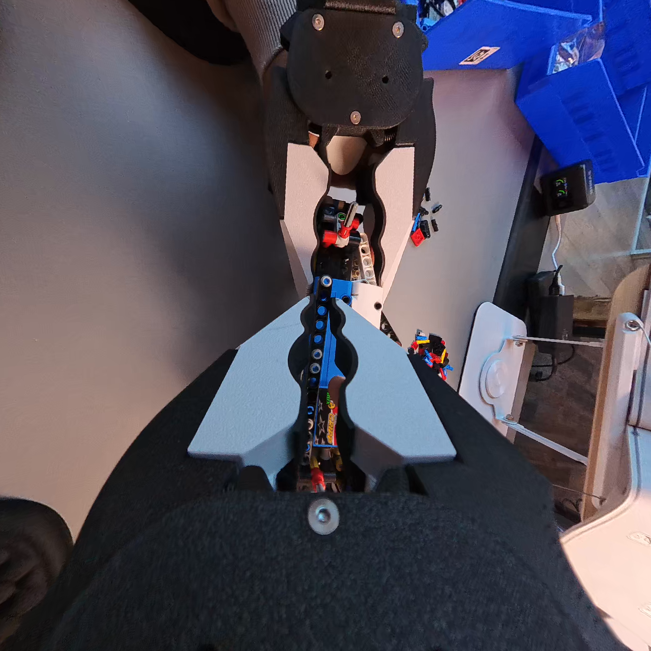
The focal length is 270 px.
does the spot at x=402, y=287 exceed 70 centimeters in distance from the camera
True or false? False.
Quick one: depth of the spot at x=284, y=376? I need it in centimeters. 8.5 centimeters or so.
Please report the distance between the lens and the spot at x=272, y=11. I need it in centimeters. Looks like 16.2 centimeters.
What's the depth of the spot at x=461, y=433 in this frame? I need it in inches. About 2.7 inches from the camera.
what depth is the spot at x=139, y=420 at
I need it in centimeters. The depth is 20.9 centimeters.
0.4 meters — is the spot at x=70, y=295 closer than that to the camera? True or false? True.
